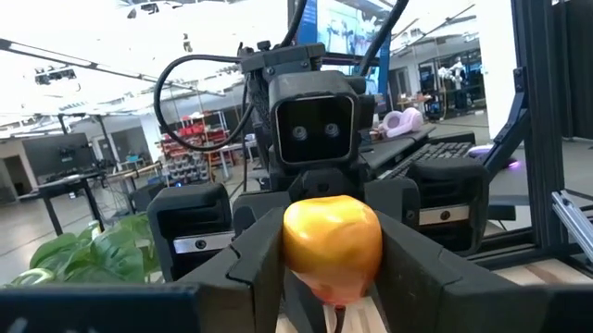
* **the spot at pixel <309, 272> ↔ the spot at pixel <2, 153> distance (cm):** 594
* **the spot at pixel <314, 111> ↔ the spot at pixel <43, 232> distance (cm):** 489
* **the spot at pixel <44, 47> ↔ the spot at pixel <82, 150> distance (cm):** 127
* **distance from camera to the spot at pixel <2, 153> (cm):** 424
